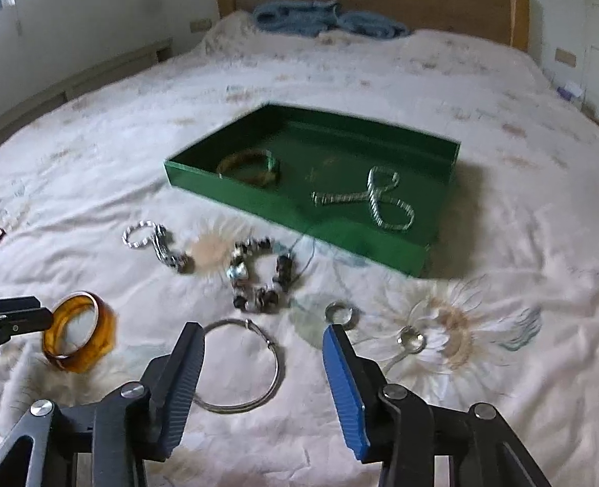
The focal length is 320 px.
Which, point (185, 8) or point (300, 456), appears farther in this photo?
point (185, 8)

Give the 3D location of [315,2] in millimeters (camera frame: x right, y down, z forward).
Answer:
(117, -1183, 1222)

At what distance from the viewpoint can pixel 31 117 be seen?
1.00 m

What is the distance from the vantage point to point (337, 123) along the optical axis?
17.06 inches

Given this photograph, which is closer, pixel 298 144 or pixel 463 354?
pixel 463 354

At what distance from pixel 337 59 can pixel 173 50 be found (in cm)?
158.9

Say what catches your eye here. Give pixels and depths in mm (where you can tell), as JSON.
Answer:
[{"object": "silver link bracelet", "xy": [154, 242]}, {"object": "large silver hoop", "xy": [277, 360]}, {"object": "green tray", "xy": [257, 196], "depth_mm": 290}, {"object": "blue towel", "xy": [323, 20], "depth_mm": 1218}, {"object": "beaded bracelet", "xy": [262, 273]}, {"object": "green bangle", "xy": [249, 166]}]

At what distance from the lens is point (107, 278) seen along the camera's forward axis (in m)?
0.25

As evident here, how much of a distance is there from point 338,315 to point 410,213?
5.58 inches

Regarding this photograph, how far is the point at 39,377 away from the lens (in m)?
0.17

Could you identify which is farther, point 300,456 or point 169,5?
point 169,5

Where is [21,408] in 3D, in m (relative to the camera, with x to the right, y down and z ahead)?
(-0.216, 0.133, 0.150)

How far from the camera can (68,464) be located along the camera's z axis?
47 mm

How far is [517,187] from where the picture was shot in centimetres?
32.7

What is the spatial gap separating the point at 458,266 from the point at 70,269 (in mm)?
372

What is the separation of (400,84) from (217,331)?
2.349 feet

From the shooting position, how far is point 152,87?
2.832 feet

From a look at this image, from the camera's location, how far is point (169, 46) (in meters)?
1.81
